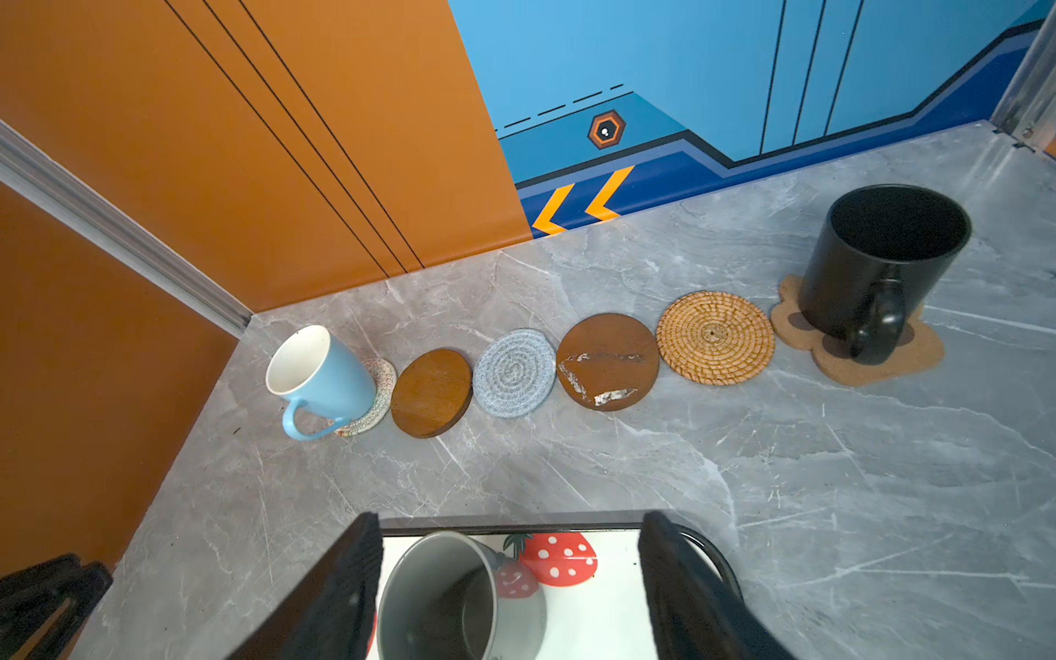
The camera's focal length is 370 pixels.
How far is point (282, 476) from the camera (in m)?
0.47
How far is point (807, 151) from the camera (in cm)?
48.3
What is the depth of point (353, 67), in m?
0.42
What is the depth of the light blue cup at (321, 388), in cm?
41.9
